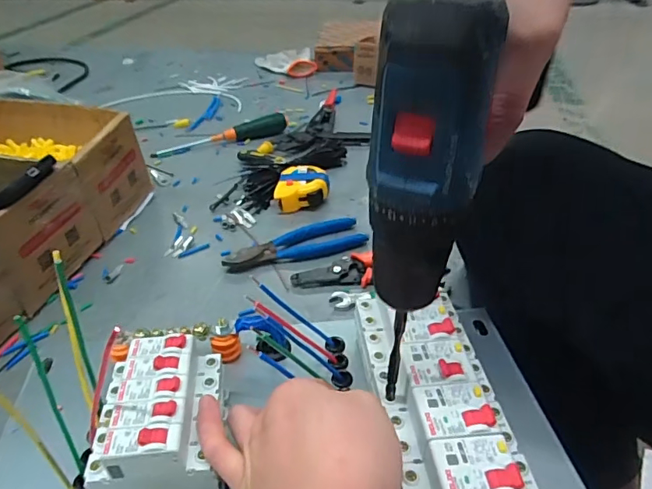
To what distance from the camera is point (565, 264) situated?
0.444 metres

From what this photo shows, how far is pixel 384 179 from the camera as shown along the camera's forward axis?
211 mm

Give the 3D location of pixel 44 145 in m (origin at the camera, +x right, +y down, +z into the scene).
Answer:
(-0.402, -0.140, 0.679)

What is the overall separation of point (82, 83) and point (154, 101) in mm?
234

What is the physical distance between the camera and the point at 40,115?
2.195 feet

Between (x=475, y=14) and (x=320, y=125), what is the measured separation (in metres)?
0.677

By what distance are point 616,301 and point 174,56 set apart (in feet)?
3.948

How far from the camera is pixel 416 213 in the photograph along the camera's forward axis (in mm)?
220

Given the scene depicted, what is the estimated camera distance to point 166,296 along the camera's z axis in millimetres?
519

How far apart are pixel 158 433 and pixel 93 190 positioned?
36.6 cm

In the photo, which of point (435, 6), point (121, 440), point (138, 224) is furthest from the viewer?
point (138, 224)

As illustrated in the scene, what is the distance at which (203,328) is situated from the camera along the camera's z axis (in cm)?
40.1

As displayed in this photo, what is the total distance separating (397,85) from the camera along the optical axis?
0.189 m

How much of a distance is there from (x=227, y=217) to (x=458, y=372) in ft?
1.285

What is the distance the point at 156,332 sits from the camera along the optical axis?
15.69 inches

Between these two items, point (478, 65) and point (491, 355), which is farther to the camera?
point (491, 355)

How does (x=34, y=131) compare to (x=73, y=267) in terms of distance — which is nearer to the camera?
(x=73, y=267)

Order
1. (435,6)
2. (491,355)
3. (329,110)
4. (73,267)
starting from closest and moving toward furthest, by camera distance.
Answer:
(435,6), (491,355), (73,267), (329,110)

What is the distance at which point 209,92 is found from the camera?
1.059 m

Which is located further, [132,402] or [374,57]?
[374,57]

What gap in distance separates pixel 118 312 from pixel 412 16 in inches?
17.02

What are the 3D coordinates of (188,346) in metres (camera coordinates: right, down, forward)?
(-0.096, 0.071, 0.337)

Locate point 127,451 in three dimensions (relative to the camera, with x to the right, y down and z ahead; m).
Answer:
(-0.114, 0.118, 0.275)
